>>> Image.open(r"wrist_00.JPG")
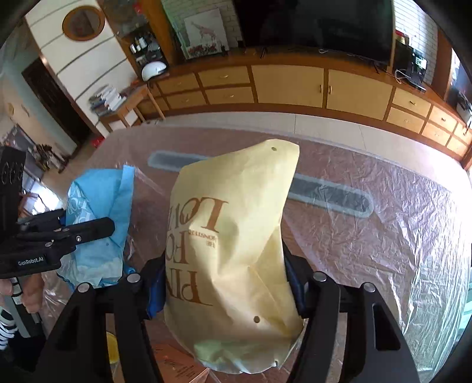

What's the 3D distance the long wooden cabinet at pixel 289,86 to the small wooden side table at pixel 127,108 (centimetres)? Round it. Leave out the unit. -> 141
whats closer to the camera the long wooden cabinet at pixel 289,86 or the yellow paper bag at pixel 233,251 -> yellow paper bag
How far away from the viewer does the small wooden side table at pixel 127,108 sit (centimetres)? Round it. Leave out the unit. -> 132
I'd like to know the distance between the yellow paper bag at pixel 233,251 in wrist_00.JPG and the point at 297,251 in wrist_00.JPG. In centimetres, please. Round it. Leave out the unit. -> 9
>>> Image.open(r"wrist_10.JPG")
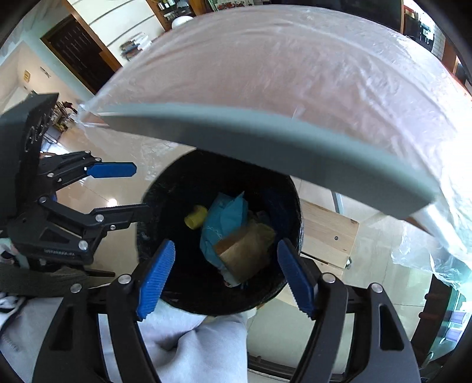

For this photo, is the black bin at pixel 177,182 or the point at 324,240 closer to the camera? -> black bin at pixel 177,182
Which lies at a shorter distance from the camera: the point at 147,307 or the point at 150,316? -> point at 147,307
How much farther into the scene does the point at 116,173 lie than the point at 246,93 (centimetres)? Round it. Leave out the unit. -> 6
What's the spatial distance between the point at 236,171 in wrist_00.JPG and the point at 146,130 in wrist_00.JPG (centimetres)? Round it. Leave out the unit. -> 28
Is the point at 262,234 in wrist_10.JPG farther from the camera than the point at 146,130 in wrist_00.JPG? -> no
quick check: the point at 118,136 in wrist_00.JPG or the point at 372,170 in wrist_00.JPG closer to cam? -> point at 372,170 in wrist_00.JPG
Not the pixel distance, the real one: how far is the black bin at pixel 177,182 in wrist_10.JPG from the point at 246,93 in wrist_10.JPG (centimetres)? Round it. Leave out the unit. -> 21
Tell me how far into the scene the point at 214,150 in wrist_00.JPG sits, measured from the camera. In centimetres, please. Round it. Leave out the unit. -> 22
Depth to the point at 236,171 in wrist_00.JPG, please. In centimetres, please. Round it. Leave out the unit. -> 9
